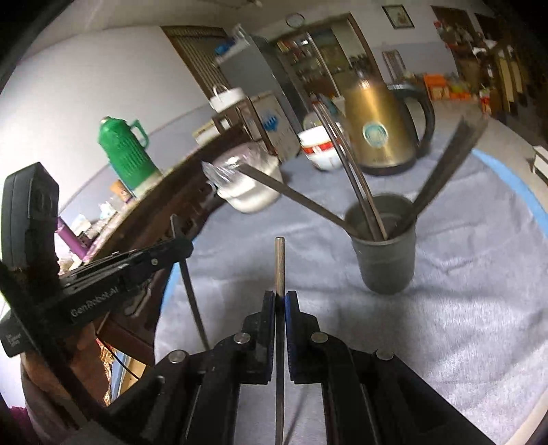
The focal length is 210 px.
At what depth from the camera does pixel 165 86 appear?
1.490m

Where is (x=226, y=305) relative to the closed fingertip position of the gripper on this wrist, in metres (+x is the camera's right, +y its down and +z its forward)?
(-0.091, 0.076, 0.223)

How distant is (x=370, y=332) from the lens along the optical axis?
21.1 centimetres

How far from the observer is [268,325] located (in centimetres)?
8.9

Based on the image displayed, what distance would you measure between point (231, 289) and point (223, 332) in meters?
0.087

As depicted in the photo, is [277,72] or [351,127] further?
[277,72]

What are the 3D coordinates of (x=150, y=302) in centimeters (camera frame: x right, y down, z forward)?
(-34.6, 16.5, 48.1)

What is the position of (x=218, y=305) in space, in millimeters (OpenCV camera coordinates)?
(-107, 116, 360)

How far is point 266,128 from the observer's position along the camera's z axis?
72.79 inches

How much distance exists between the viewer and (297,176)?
1.928 ft

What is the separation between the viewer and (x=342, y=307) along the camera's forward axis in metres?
0.253

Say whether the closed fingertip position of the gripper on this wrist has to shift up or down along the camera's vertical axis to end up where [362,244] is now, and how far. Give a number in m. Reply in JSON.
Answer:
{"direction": "up", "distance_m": 0.034}

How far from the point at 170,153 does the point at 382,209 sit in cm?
191.3

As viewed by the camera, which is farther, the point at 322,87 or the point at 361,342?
the point at 322,87

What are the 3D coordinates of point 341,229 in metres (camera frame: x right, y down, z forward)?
(0.111, -0.020, 0.354)

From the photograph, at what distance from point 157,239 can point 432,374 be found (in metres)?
0.640

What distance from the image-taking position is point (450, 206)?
0.865ft

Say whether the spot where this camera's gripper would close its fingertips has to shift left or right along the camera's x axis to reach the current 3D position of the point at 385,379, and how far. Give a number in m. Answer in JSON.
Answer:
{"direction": "right", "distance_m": 0.035}

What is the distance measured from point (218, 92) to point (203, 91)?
2.356 ft

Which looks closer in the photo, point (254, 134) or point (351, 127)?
point (351, 127)

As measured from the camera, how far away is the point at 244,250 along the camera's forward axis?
44.6cm

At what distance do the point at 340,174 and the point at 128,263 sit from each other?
489 millimetres

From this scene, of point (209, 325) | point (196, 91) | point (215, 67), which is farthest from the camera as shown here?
point (215, 67)

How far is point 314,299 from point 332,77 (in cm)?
478.4

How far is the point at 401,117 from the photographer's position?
1.037 feet

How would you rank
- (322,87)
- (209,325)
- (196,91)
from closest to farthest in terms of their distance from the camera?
(209,325) → (196,91) → (322,87)

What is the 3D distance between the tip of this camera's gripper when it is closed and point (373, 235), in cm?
14.4
